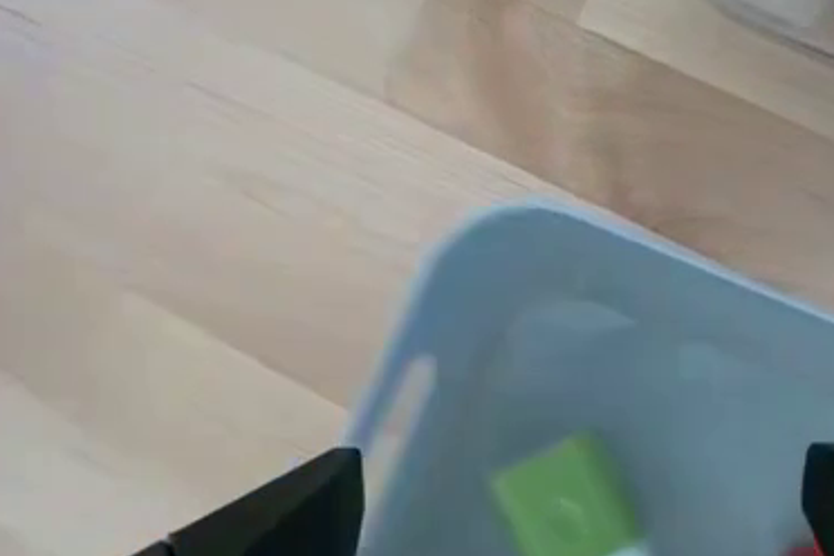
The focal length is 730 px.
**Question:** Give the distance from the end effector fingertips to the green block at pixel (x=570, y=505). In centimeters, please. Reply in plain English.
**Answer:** From the end effector fingertips to the green block at pixel (x=570, y=505) it is 8.3 cm.

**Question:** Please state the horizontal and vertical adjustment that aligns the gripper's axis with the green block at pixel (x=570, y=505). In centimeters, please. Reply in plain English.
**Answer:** Aligning the claw with the green block at pixel (x=570, y=505) in the gripper frame takes 0.1 cm to the right and 4.7 cm down.

